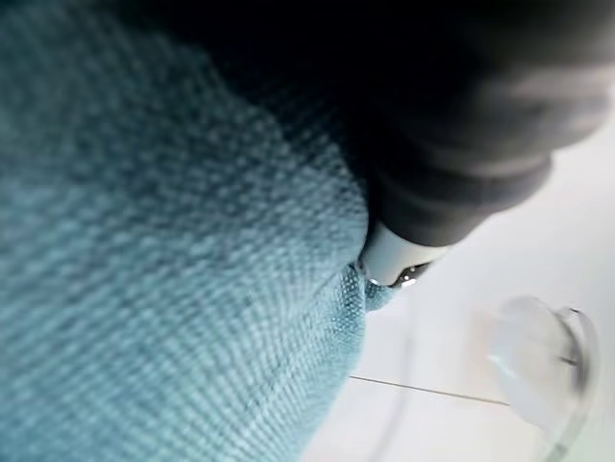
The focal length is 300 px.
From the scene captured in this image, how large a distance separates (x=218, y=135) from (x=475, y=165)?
0.05 metres

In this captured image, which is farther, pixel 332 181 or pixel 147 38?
pixel 332 181

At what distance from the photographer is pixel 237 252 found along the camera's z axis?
0.06 meters

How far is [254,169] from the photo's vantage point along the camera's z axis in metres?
0.06

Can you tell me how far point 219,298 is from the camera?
62 mm

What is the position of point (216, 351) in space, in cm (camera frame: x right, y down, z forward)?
(-2.1, 2.3, 6.6)

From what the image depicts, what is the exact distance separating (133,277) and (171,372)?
22 millimetres

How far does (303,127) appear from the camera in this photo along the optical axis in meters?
0.06

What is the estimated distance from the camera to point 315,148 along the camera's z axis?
64mm

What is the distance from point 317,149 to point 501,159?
37mm

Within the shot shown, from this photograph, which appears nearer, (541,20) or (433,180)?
(541,20)

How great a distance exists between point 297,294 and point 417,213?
0.119 feet

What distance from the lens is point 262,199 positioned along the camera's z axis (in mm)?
61

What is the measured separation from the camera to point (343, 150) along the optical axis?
69mm

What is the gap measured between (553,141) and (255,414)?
0.09m

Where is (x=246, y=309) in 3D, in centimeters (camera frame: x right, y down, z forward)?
(-1.5, 1.4, 6.7)

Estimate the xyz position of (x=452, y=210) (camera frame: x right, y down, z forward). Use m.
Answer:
(0.033, -0.009, 0.072)

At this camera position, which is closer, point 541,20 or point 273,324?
point 541,20

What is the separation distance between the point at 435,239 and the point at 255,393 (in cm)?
6.3

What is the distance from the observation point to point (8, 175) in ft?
0.13

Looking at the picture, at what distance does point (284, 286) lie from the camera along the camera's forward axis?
72 millimetres
